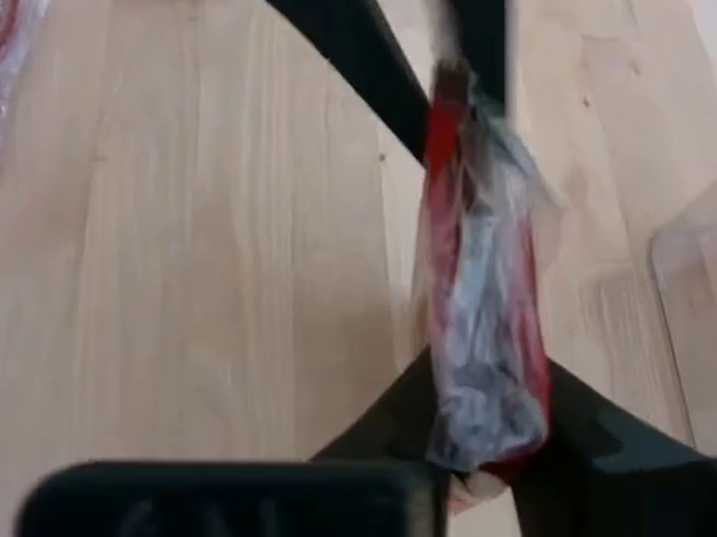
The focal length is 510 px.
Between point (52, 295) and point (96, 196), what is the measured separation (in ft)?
0.162

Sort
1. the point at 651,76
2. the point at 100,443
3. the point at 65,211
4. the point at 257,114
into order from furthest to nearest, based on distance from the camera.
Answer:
the point at 651,76 > the point at 257,114 > the point at 65,211 > the point at 100,443

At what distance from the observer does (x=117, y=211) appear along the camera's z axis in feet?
0.823

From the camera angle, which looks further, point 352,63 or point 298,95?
point 298,95

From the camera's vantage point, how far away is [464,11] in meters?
0.087

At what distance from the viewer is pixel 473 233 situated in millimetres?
76

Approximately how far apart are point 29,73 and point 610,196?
0.313 metres

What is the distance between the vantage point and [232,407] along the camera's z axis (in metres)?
0.228

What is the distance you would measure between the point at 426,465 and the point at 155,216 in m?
0.225

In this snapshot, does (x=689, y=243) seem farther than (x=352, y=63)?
Yes

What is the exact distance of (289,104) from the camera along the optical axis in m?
0.279

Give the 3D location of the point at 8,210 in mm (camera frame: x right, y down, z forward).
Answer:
(-155, -26, 246)

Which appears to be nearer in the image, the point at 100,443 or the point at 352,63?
the point at 352,63

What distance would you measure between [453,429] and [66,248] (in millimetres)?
228

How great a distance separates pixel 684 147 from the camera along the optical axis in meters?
0.301

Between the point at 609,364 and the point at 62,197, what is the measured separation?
0.911ft

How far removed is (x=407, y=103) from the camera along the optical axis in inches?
3.84

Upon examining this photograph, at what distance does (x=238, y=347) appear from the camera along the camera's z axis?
0.775 ft

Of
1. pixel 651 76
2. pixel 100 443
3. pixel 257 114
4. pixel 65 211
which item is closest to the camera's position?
pixel 100 443

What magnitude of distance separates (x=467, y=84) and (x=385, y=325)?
0.172 meters

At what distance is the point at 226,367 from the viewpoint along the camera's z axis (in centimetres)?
23.3

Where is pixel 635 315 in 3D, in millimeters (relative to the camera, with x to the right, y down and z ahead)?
(151, 26, 261)

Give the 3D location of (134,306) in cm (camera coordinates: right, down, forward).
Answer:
(-9.8, 1.7, 23.8)
